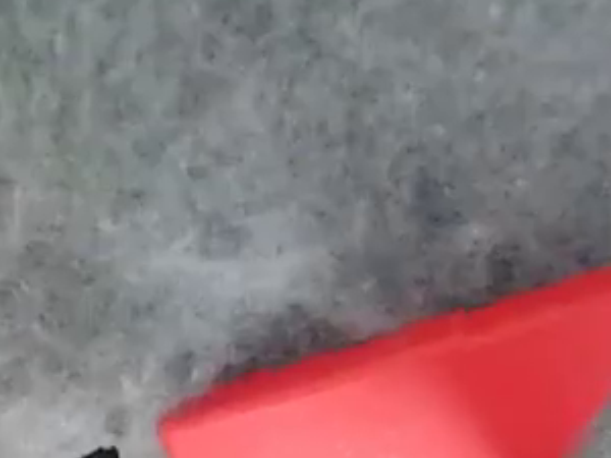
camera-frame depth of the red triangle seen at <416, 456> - 116 millimeters
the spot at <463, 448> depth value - 115 millimeters
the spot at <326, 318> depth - 123 millimeters
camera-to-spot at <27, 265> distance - 118 millimeters
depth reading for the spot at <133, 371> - 125 millimeters
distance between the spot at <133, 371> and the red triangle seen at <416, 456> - 39 millimeters
